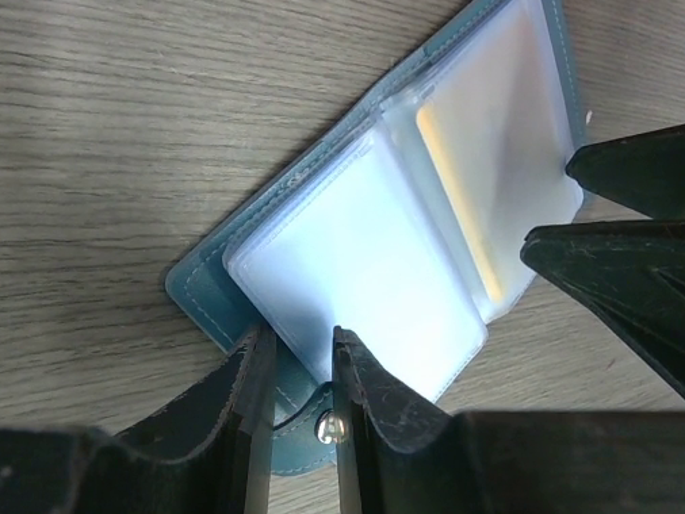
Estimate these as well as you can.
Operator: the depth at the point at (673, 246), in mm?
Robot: 142 mm or so.
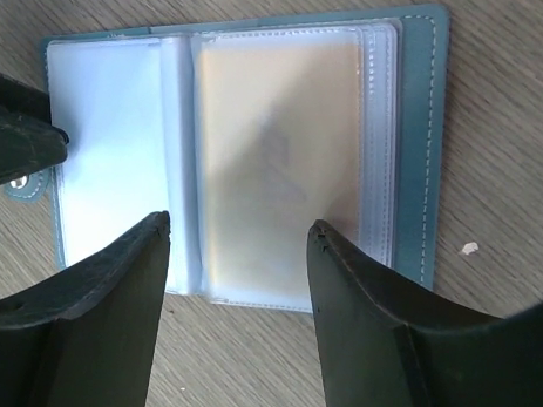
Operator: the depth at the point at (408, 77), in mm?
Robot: 138 mm or so.
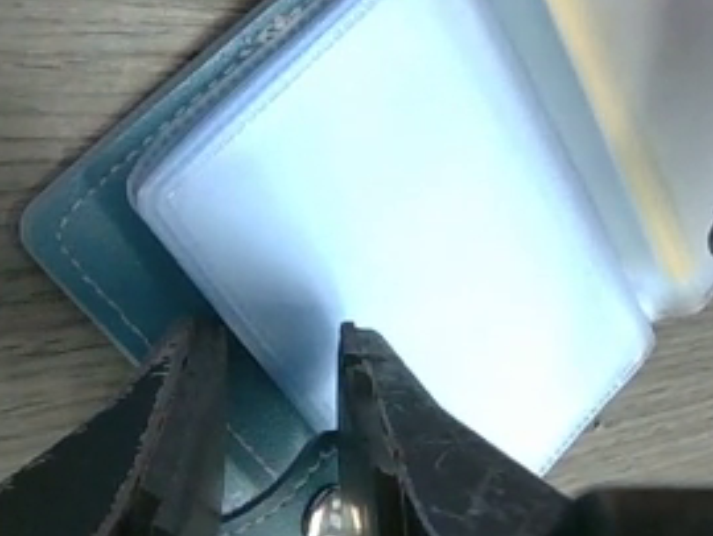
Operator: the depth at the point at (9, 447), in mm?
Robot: 143 mm or so.
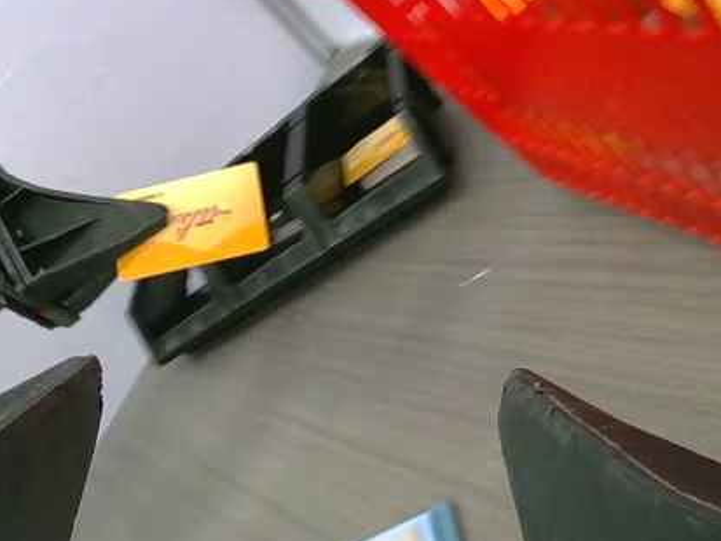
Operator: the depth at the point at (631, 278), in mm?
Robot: 405 mm or so.
